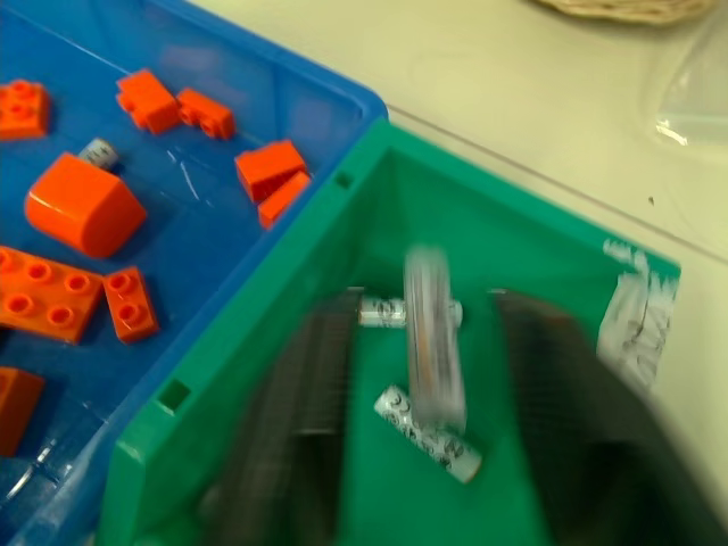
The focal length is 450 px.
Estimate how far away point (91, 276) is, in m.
0.204
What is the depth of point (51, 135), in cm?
24.4
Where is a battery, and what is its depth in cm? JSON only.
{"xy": [444, 446], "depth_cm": 18.3}
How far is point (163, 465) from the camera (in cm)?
12.6
